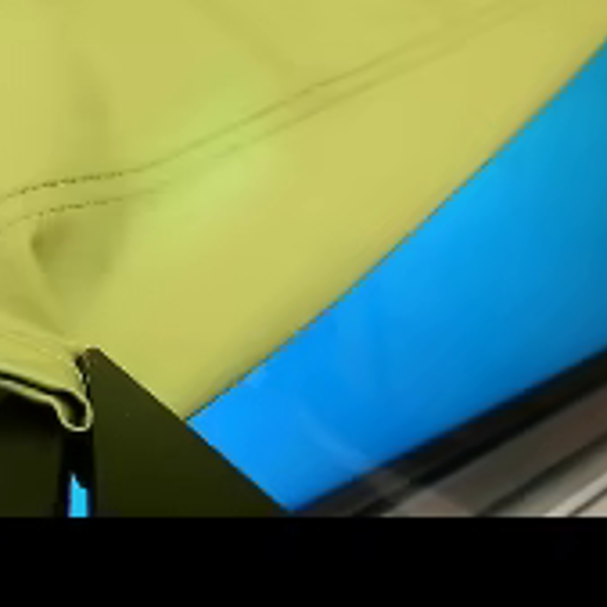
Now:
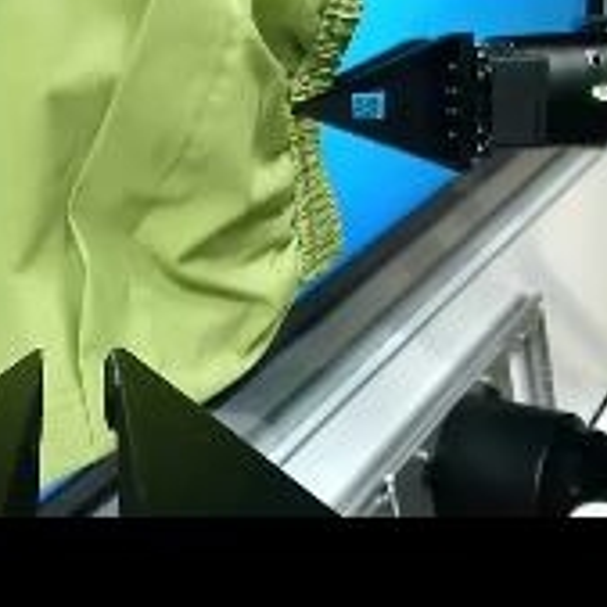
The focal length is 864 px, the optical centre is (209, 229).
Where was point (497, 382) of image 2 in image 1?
out of view
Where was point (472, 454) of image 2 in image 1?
out of view
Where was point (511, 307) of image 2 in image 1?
out of view
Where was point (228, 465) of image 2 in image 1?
on the gripper
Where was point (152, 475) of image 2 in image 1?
on the gripper
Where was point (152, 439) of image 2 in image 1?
on the gripper
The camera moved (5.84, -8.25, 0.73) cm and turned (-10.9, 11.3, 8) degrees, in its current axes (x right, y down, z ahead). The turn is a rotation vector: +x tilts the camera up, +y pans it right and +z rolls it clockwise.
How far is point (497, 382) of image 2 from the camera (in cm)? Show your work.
Same point in image 1: out of view, so can't triangulate
Depth by eye ≈ 53.7 cm
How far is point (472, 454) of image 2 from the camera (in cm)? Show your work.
Same point in image 1: out of view, so can't triangulate
Depth by eye ≈ 47.3 cm
